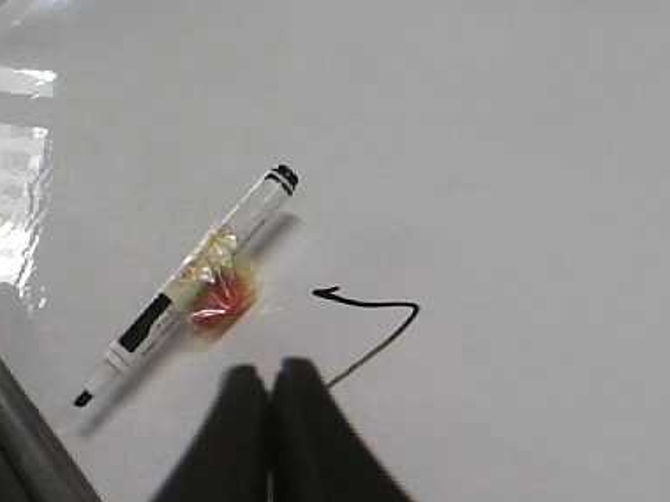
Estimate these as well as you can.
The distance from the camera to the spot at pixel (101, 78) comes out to 25.2 inches.
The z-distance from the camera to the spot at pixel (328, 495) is 3.2 inches.
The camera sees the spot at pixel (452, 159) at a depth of 15.3 inches.
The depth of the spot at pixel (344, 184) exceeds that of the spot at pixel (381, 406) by 3.9 inches.
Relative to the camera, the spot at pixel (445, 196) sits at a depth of 14.8 inches.
